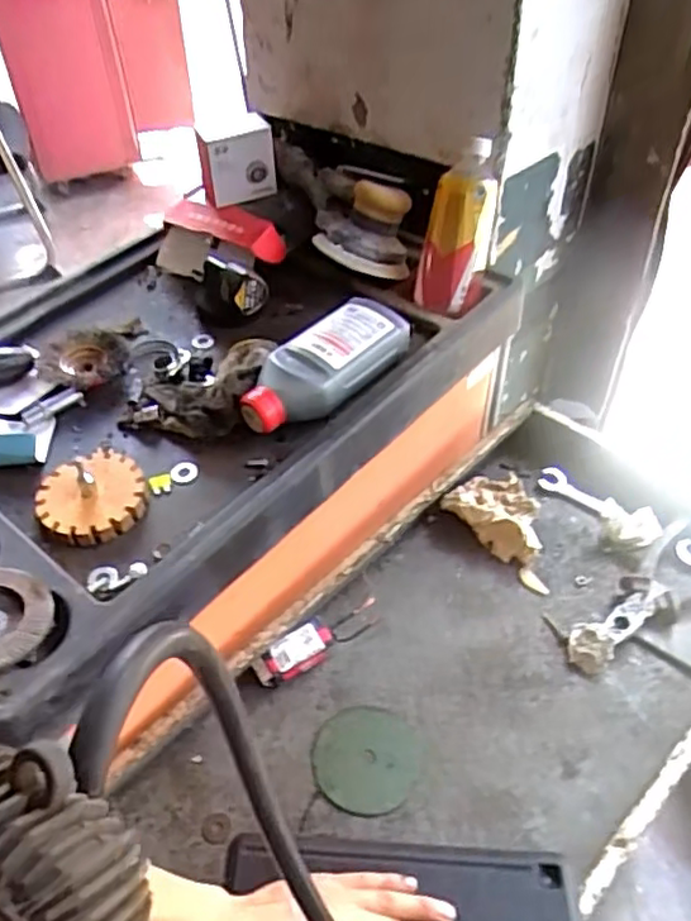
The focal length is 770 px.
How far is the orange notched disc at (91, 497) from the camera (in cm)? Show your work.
Opposite edges: (34, 497), (149, 497)
True size: about 9.5 cm
Size in pixels = 149 - 34 = 115 px
Depth = focal length * true size / size in pixels = 770 * 9.5 / 115 = 63.6 cm
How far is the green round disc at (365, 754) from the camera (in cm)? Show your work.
Opposite edges: (365, 706), (365, 817)
True size: about 9.9 cm
Size in pixels = 817 - 706 = 111 px
Depth = focal length * true size / size in pixels = 770 * 9.9 / 111 = 68.7 cm
